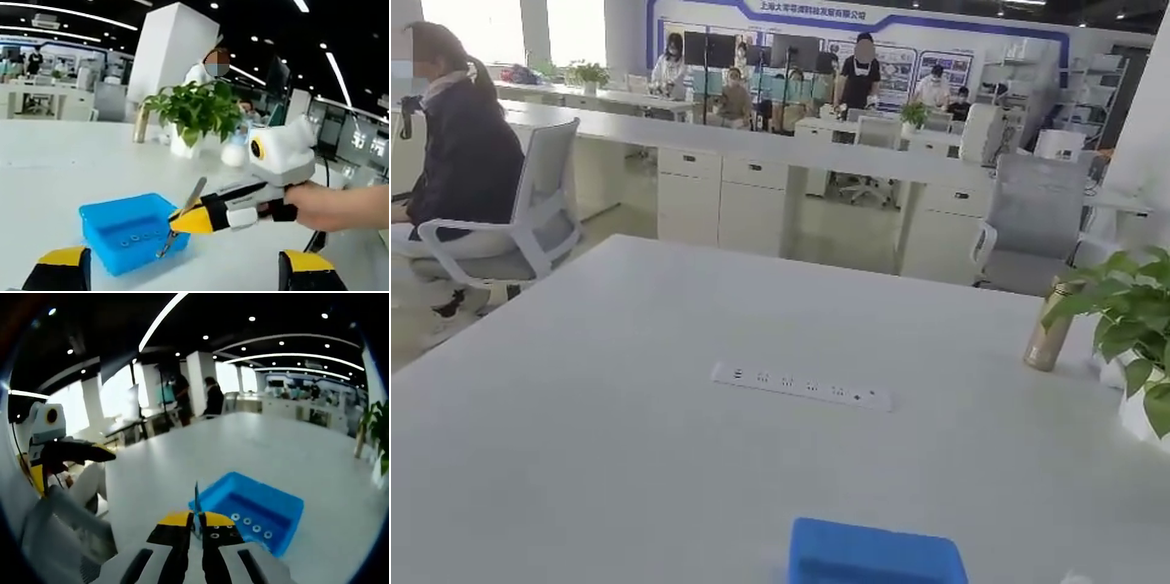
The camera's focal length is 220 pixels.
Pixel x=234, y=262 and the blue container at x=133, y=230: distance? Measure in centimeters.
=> 19.6 cm.
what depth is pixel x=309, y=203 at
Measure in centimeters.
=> 21.5 cm.
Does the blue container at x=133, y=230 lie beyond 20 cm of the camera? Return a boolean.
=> True
